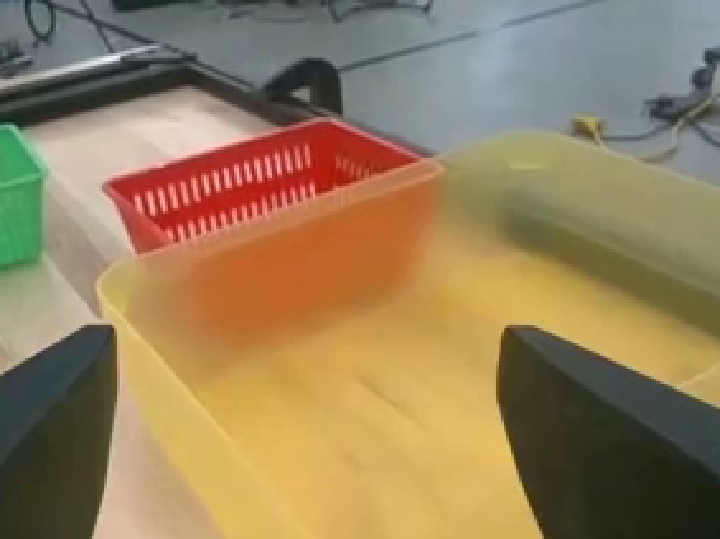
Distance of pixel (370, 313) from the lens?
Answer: It's roughly 42.2 centimetres from the lens.
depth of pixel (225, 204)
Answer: It's 47.9 centimetres away.
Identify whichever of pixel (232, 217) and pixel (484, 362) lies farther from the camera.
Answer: Pixel (232, 217) is the more distant one.
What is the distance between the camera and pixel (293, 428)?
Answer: About 35.0 centimetres from the camera.
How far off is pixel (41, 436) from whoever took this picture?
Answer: Roughly 7.4 centimetres.
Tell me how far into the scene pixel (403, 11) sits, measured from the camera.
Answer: It's 438.9 centimetres away.
